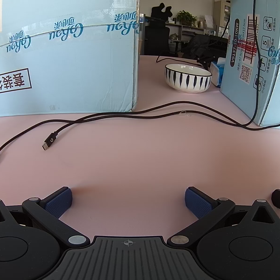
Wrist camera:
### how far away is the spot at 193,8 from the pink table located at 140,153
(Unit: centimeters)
402.2

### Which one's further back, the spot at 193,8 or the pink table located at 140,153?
spot at 193,8

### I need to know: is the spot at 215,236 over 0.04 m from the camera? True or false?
True.

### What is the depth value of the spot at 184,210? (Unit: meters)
0.134

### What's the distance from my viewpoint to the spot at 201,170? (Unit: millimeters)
173

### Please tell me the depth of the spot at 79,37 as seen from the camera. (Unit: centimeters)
19.3

